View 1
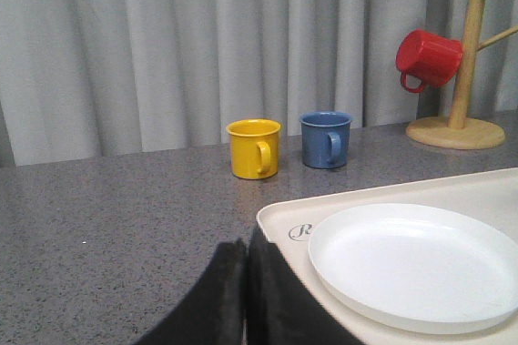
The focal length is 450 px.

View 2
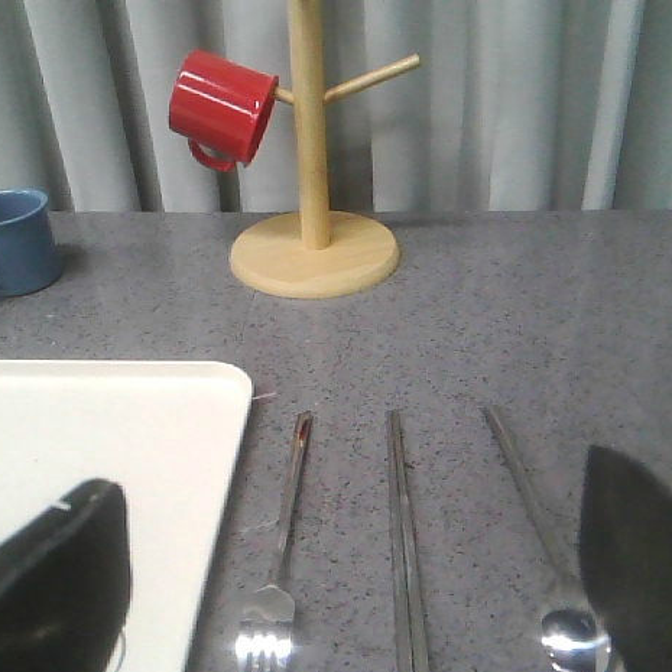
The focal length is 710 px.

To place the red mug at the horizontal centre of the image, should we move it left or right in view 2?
Right
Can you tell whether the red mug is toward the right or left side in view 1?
Right
